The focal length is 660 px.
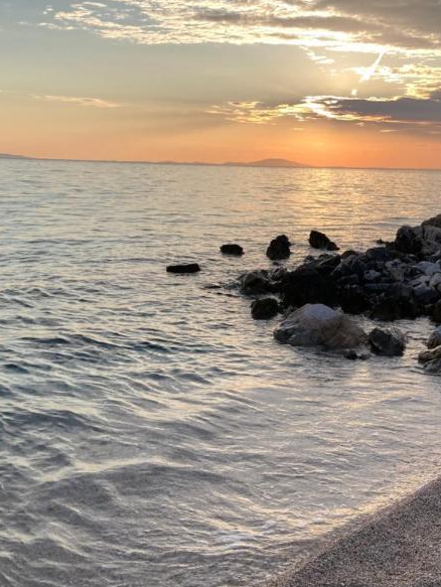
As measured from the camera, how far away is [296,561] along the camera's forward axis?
626 centimetres

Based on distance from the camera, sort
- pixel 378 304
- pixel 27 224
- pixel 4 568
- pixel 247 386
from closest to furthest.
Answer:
pixel 4 568 < pixel 247 386 < pixel 378 304 < pixel 27 224

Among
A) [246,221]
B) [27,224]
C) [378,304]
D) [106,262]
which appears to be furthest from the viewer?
[246,221]

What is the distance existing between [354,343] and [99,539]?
10.1m

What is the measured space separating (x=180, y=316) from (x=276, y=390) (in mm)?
7032

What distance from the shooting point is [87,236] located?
3652 cm

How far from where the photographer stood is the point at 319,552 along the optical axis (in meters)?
6.17

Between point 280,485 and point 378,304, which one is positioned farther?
point 378,304

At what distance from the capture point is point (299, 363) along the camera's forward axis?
14197mm

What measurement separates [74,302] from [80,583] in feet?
47.1

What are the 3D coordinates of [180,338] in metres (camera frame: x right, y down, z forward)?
(-0.98, 1.12, 16.10)

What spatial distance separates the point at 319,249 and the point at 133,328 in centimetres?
1861

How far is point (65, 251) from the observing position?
30.4 m

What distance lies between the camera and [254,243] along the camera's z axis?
121 feet

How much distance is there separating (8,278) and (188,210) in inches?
1372

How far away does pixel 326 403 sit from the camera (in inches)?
451

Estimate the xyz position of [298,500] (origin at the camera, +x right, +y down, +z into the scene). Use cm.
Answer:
(92, 245, 763)

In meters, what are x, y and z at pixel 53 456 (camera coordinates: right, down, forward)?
(-2.23, 2.19, 8.70)

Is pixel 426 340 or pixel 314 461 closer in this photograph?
pixel 314 461

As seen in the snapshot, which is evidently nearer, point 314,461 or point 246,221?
point 314,461

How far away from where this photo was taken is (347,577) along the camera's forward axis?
5684mm

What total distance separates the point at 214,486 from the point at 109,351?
6943mm

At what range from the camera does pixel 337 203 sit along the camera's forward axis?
73.3m
